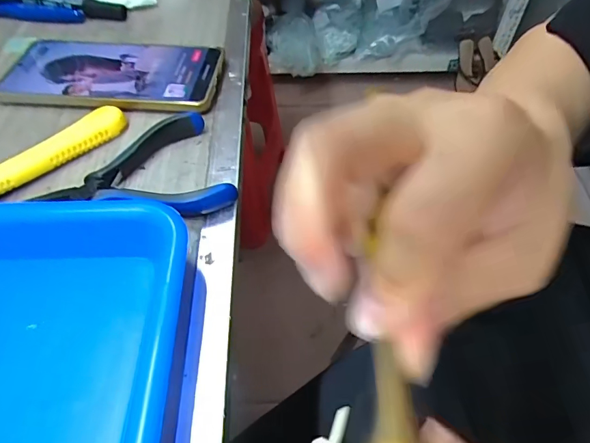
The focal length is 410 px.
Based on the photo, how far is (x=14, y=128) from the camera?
296 millimetres

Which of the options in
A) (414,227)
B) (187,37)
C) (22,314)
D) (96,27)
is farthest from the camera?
(187,37)

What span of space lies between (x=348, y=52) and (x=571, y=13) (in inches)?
46.60

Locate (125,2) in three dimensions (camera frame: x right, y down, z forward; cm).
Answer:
(-16.6, -21.5, 39.7)

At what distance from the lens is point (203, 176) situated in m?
0.27

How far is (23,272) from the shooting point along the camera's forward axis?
0.681 ft

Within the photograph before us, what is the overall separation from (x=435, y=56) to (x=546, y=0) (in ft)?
1.15

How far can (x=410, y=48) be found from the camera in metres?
1.40

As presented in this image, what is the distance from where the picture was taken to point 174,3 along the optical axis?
438 mm

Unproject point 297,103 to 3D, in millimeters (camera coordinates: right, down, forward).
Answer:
(8, -413, 1422)

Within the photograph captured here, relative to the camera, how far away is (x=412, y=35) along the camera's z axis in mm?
1371

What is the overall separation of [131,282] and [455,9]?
4.569ft

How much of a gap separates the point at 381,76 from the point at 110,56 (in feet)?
4.09

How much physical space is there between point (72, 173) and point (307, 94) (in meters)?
1.25

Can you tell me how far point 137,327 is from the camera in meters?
0.20

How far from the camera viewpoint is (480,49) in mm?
1365

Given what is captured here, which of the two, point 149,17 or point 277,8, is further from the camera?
point 277,8

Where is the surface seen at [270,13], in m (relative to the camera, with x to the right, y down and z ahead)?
(-0.084, -0.720, 1.404)

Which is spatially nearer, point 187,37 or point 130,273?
point 130,273

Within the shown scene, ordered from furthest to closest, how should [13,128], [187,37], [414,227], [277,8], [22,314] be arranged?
[277,8]
[187,37]
[13,128]
[22,314]
[414,227]

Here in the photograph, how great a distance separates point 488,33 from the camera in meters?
1.35

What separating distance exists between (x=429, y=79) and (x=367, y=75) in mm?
227

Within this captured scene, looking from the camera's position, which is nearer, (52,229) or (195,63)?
(52,229)
